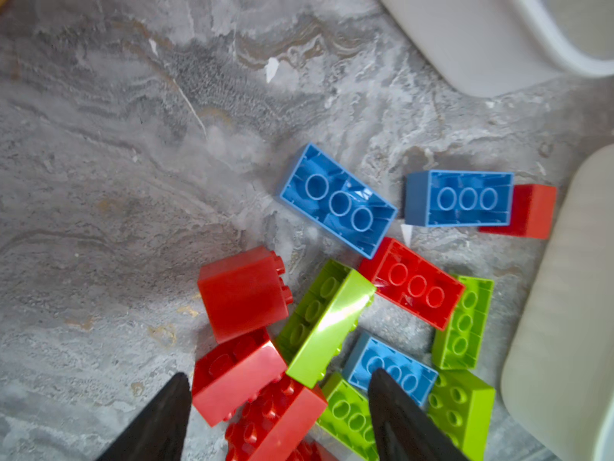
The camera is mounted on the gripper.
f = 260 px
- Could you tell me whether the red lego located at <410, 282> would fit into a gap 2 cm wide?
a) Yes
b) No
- b)
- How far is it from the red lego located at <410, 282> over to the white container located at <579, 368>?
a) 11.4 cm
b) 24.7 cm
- a)
